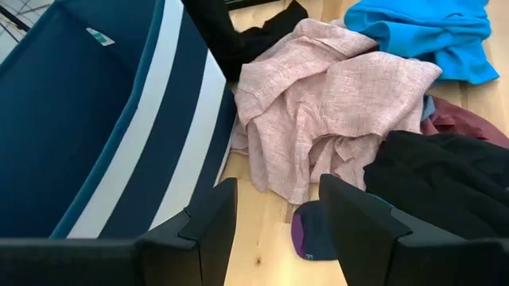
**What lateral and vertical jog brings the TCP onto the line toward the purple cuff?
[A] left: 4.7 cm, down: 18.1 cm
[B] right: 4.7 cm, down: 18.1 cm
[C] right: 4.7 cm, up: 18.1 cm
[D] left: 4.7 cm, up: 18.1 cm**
B

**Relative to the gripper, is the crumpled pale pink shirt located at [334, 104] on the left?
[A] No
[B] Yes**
A

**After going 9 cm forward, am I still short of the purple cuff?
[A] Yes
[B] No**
A

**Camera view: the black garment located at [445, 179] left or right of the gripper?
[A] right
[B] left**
A

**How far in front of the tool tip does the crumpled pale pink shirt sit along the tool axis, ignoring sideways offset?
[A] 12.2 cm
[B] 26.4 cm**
B

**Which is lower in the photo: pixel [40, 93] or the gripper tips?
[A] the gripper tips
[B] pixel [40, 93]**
A

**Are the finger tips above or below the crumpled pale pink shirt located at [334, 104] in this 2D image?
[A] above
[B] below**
B

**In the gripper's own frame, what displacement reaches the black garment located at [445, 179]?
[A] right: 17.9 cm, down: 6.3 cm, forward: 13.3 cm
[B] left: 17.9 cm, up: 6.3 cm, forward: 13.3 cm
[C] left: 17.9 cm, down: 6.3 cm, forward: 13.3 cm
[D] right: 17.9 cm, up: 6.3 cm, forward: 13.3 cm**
A

